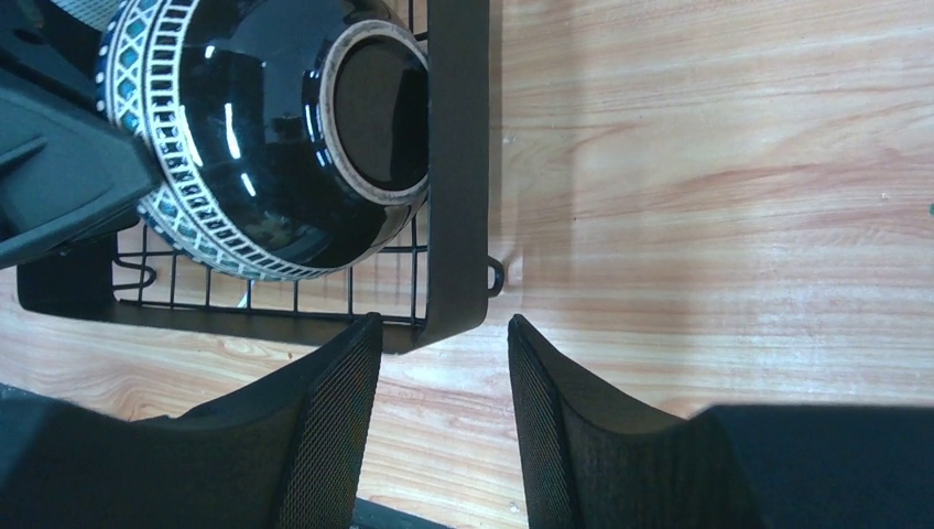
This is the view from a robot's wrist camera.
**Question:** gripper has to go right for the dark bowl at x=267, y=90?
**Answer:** no

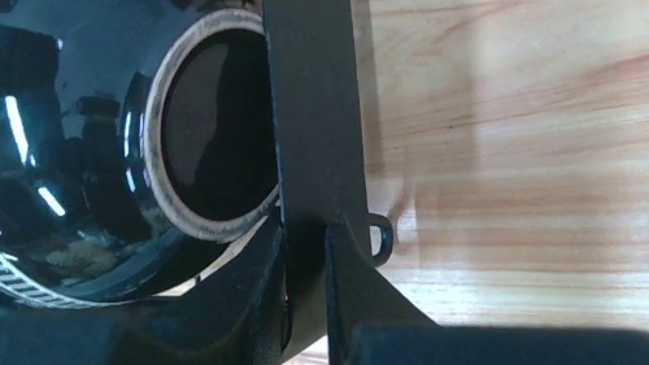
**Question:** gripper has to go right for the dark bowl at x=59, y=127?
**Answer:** no

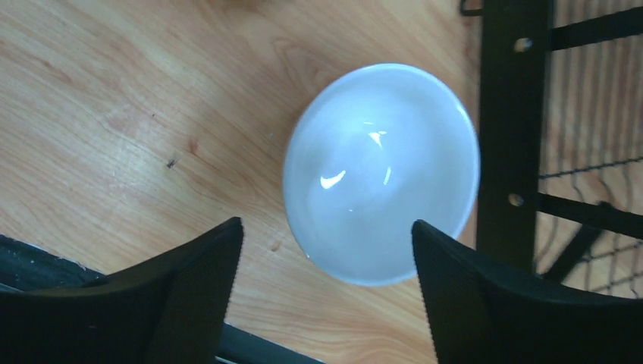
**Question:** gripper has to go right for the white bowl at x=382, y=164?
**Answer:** yes

